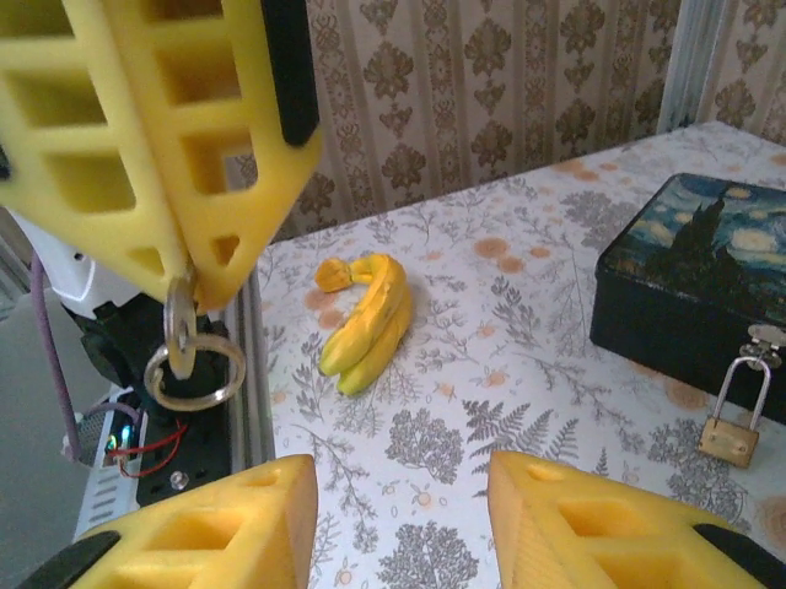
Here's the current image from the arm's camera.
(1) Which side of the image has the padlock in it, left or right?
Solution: Right.
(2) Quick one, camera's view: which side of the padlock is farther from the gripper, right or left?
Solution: Right.
